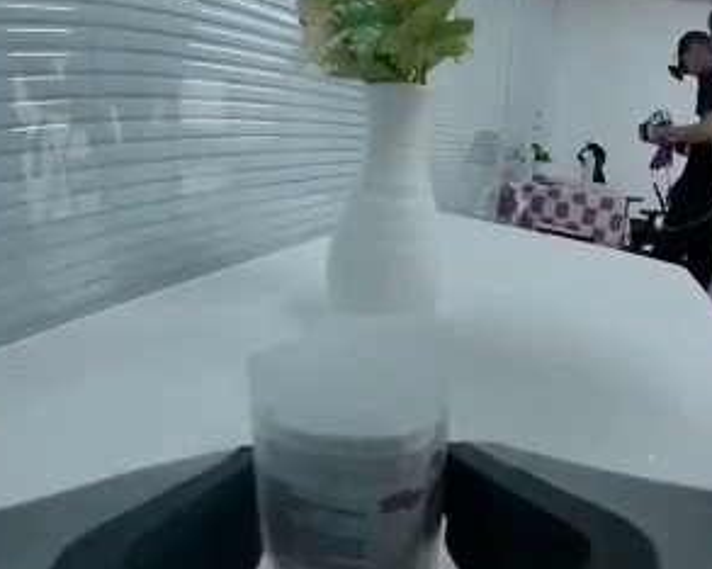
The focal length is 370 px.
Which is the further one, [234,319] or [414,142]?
[234,319]

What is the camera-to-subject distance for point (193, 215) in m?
0.407

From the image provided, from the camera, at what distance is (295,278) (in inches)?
17.13

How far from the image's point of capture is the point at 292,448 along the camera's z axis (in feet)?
0.221

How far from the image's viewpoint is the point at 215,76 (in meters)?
0.379

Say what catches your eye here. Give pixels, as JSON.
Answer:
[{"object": "person", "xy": [710, 171]}, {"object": "cotton swab container", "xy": [351, 400]}]

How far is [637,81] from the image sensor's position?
2.664m

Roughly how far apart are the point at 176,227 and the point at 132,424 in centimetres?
25.6

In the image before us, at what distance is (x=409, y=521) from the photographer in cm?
7.1

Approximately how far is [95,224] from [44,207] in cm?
5.3

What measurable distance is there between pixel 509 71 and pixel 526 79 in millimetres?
455

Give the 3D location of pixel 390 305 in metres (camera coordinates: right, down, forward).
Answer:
(0.027, 0.016, 0.287)

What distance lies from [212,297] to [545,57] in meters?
2.913

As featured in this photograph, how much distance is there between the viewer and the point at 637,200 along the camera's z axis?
260.3 cm

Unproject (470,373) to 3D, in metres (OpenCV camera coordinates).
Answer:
(0.087, 0.068, 0.269)

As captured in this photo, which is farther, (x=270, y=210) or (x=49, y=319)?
(x=270, y=210)

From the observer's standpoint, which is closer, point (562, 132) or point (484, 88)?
point (484, 88)

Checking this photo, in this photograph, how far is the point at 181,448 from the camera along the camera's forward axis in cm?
18.6
